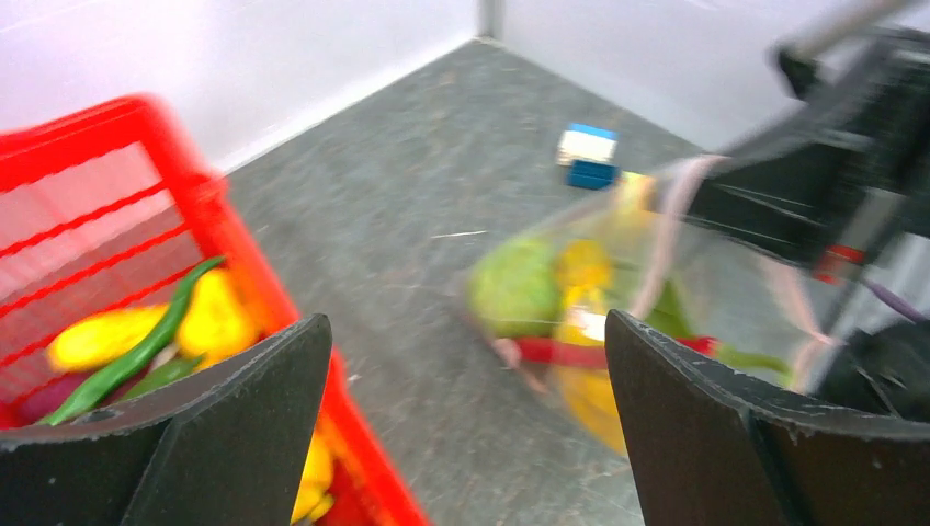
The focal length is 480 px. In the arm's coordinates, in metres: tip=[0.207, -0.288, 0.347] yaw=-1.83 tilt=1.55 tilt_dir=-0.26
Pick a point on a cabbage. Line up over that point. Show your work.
Cabbage: at (514, 298)
Where the gripper would land: (471, 522)
Error right in the picture ≈ 0.037 m
Error up in the picture ≈ 0.143 m
Picture right, in the arm's axes = (cos(yaw), sin(yaw)) = (cos(-1.83), sin(-1.83)) = (-0.256, -0.967)
Picture up, in the arm's axes = (-sin(yaw), cos(yaw)) = (0.967, -0.256)
Move = error right * picture right + error up * picture up = 0.037 * (-0.256, -0.967) + 0.143 * (0.967, -0.256) = (0.129, -0.072) m
Target = tip + move = (0.207, -0.288) + (0.129, -0.072) = (0.336, -0.360) m
Distance to move = sqrt(0.129^2 + (-0.072)^2) = 0.148 m
Already lined up (within 0.02 m)? 0.148 >= 0.02, so no
